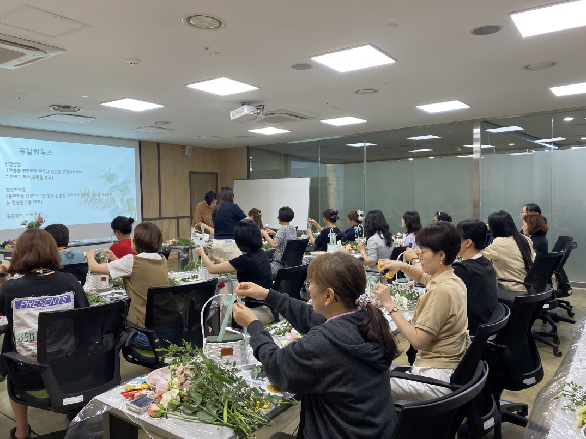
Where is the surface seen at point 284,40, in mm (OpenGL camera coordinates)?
(-69, 1525, -3561)

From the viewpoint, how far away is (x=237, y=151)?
431 inches

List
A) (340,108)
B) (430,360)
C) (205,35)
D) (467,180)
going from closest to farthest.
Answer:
1. (430,360)
2. (205,35)
3. (340,108)
4. (467,180)

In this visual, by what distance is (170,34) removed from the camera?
11.3 ft

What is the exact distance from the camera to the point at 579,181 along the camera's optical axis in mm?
6719

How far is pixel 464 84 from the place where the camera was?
505 cm

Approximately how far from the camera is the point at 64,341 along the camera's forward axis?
2.09m

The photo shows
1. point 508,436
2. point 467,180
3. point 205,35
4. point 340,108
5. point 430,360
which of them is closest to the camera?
point 430,360

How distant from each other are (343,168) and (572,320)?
18.3 feet

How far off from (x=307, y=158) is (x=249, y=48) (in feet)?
20.2

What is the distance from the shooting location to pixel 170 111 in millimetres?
6402

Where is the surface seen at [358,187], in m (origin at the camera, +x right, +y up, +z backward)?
(1.42, 0.69, -9.09)

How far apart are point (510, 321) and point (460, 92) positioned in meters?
4.04

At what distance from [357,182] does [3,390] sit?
7.21 m

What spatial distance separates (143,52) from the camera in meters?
3.82

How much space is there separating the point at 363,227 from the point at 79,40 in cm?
357

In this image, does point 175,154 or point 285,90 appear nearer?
point 285,90

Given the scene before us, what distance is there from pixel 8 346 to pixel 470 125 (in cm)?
754

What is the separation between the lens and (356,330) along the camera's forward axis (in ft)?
4.36

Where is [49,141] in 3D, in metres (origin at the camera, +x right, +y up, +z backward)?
(-4.64, 1.49, -8.01)

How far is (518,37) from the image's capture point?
11.8 feet

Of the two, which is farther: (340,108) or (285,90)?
(340,108)

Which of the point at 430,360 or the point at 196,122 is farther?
the point at 196,122
